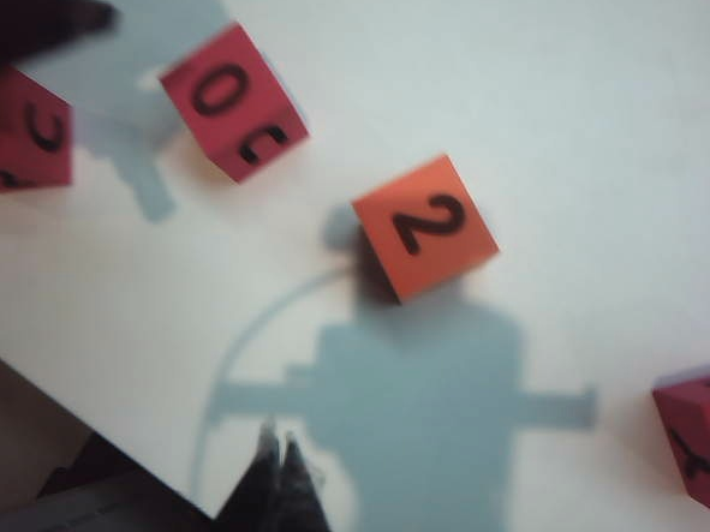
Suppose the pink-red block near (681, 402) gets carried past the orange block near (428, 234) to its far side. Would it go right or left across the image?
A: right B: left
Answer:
B: left
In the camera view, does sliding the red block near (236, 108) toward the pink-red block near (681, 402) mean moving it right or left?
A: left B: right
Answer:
B: right
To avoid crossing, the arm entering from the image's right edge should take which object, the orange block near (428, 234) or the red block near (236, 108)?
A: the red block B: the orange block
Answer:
B: the orange block
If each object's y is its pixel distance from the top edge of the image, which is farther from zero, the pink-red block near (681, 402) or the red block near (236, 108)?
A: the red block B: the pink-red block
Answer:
B: the pink-red block
